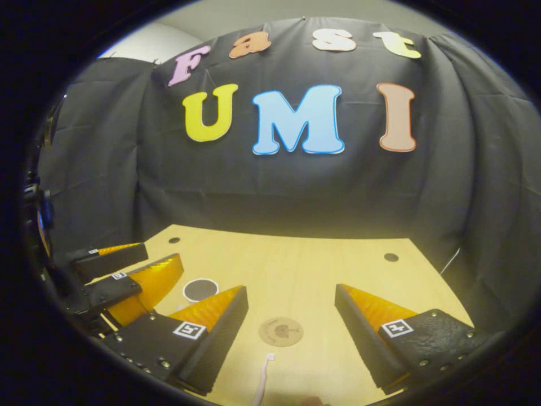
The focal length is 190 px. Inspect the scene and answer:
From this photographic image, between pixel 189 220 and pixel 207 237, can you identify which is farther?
pixel 189 220

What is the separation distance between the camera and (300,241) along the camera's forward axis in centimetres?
66.2

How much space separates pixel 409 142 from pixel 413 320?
2.167 ft

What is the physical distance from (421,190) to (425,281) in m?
0.380

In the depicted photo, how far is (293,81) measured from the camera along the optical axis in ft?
1.892

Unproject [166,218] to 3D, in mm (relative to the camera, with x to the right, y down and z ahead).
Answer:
(-623, 97, 946)

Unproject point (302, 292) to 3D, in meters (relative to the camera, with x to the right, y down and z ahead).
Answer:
(0.071, 0.242, 0.379)

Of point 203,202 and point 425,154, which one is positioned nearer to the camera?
point 425,154

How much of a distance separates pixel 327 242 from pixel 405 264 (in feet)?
0.997

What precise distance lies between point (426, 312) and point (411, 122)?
2.273 feet

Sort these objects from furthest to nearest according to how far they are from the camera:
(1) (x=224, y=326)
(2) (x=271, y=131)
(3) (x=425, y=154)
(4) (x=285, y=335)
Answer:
(2) (x=271, y=131) > (3) (x=425, y=154) > (4) (x=285, y=335) > (1) (x=224, y=326)

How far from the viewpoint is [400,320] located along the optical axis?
0.180 feet

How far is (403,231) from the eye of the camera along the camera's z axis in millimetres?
572

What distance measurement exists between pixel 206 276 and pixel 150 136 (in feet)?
3.168

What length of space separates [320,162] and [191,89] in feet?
2.755

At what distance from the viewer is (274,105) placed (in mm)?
638

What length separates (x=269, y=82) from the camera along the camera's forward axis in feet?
2.019

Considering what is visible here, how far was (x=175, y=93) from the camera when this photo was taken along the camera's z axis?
2.491 ft

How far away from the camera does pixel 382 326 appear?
56 mm

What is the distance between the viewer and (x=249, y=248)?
2.064 ft

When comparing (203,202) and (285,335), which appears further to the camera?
(203,202)

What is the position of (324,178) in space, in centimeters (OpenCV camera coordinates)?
(19.3, -10.2, 62.8)

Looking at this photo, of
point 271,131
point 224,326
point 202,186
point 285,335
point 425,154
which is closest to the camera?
point 224,326
